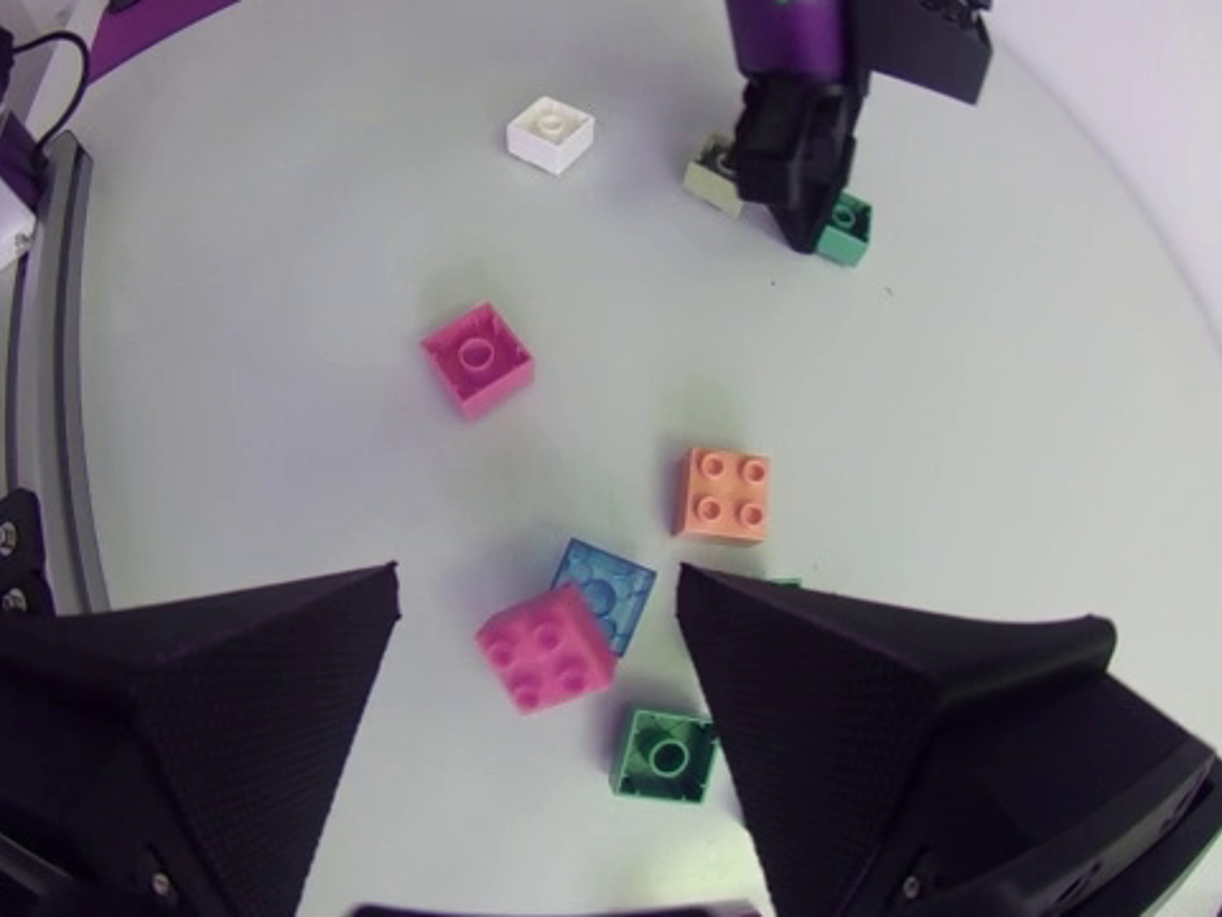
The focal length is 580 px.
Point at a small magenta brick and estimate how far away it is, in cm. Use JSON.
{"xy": [479, 357], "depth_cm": 22.0}
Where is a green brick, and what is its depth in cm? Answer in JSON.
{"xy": [665, 750], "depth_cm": 17.2}
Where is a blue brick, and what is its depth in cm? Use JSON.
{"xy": [614, 582], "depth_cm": 18.7}
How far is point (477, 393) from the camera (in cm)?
20.6
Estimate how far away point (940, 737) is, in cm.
3.9
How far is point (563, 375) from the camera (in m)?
0.234
